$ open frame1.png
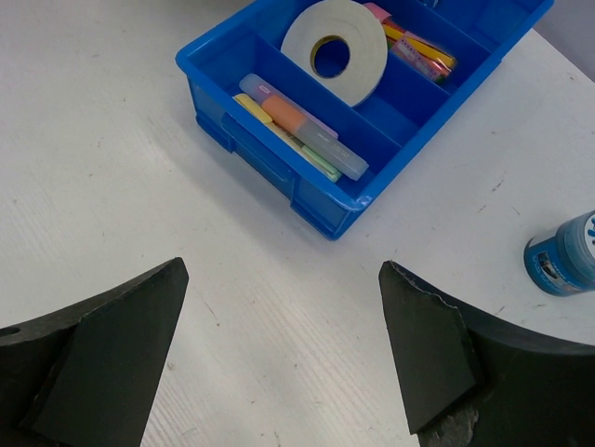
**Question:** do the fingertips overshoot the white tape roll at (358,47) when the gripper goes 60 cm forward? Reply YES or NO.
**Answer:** YES

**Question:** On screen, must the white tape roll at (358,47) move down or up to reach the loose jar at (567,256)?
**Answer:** down

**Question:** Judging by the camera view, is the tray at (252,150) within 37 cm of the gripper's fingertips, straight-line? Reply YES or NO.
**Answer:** YES

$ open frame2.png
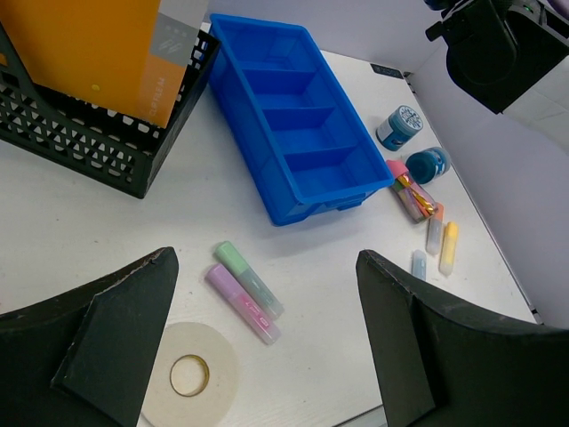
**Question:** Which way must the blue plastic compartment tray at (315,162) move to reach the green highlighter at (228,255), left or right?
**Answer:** left

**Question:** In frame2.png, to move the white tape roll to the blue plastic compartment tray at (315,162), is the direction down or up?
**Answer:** up

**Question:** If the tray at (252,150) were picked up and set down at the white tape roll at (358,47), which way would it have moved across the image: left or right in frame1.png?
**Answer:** right

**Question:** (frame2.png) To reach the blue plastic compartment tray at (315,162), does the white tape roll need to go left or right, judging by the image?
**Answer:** right

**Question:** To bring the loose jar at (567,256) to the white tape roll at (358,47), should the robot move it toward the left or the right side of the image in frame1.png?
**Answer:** left

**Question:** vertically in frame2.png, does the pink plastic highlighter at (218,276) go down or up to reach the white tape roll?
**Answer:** down

